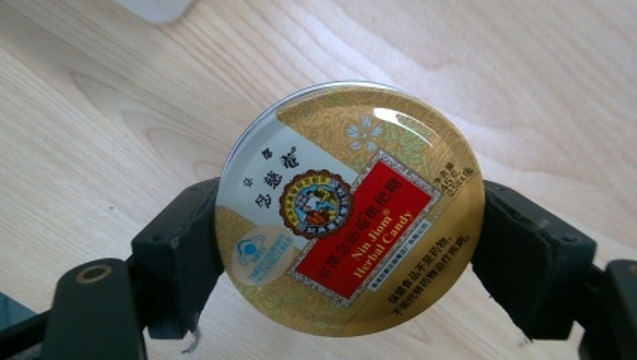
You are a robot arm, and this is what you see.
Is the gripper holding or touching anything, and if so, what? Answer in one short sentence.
The gripper is holding a round Nin Jiom Herbal Candy tin between its two black fingers.
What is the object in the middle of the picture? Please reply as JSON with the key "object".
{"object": "round tin of herbal candy"}
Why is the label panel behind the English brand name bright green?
It isn't green; that panel is red.
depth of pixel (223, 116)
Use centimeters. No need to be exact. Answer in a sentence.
The camera sees pixel (223, 116) at a depth of 17 cm.
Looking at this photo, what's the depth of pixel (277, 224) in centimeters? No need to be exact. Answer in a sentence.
In camera coordinates, pixel (277, 224) has a depth of 7 cm.
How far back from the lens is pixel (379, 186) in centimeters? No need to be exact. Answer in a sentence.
Measured from the camera, pixel (379, 186) is 7 cm away.
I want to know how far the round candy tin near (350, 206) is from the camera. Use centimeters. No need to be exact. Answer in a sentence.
The round candy tin near (350, 206) lies at roughly 7 cm from the camera.
